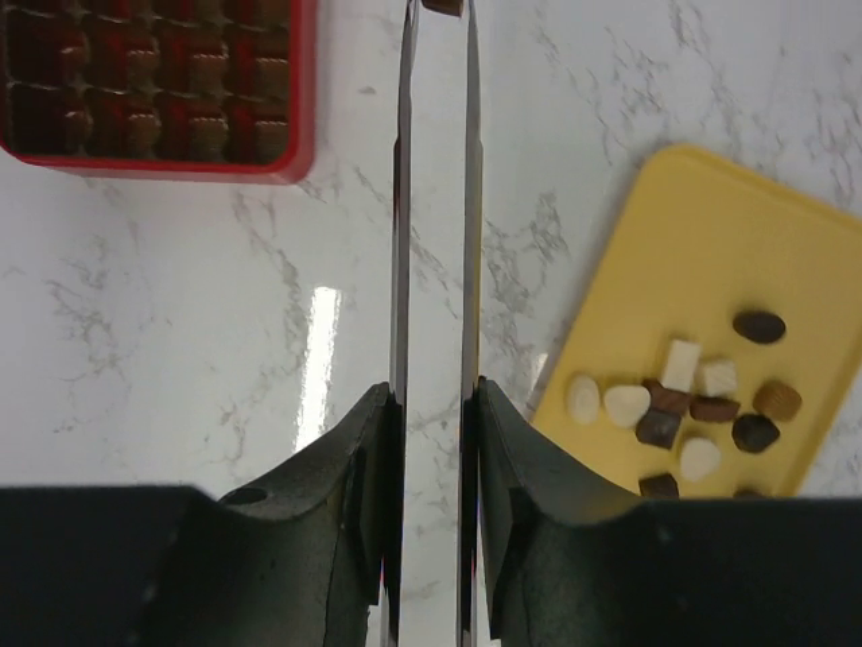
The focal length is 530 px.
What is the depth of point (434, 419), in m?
0.408
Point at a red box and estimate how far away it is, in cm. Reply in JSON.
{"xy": [100, 108], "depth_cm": 33.5}
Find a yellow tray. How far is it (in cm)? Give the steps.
Position in the image: (714, 241)
Opposite edges: (660, 472), (785, 188)
Size in the image = sqrt((785 - 660)^2 + (472 - 188)^2) = 310 px
Real size: about 23.5 cm
Distance = focal length * real size / size in the image = 530 * 23.5 / 310 = 40.2 cm
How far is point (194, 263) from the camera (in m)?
0.387
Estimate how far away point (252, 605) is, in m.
0.044
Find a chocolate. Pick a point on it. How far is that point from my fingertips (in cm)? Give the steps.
Where the fingertips would meet: at (432, 391), depth: about 14.9 cm
Chocolate: at (756, 432), depth: about 40.1 cm
Ahead = object depth - fingertip depth = 40.1 - 14.9 = 25.2 cm
Right of the fingertips: about 24.5 cm
Down from the fingertips: about 6.3 cm
Straight-line distance = sqrt(ahead^2 + right^2 + down^2) = sqrt(25.2^2 + 24.5^2 + 6.3^2) = 35.7 cm
